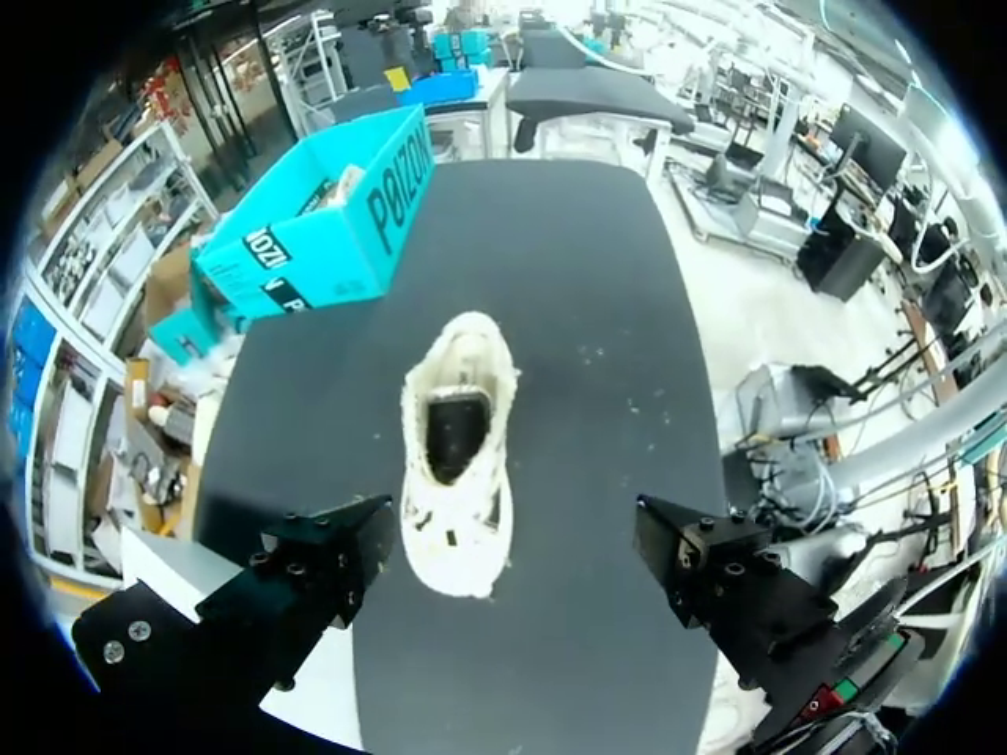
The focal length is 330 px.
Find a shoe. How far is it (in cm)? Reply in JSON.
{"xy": [460, 392], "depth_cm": 26.9}
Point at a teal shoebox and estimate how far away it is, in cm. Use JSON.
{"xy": [280, 255], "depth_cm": 31.8}
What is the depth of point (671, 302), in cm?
41.1
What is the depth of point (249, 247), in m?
0.293
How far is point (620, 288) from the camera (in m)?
0.420
